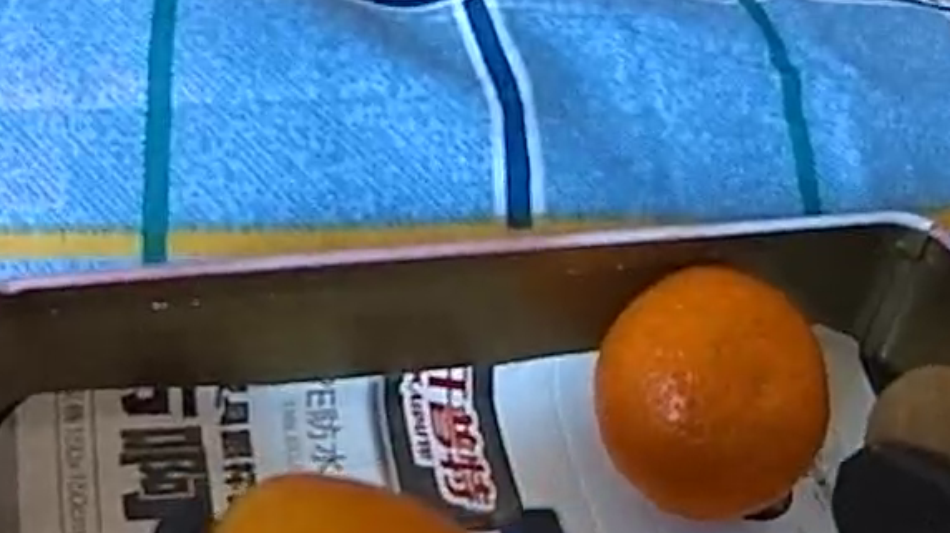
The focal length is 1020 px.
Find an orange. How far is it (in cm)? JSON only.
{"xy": [714, 379], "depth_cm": 17.1}
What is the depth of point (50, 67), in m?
0.220
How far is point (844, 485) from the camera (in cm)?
13.9
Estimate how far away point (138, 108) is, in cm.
22.0
